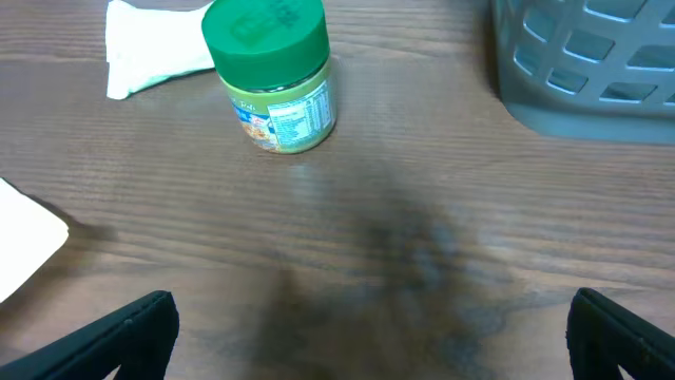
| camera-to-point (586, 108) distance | 19.0 centimeters |
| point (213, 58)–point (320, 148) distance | 8.7 centimeters |
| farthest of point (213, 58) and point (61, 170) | point (61, 170) |
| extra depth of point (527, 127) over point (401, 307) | 5.5 centimeters |
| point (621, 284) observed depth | 17.7 centimeters |
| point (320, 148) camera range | 23.7 centimeters |
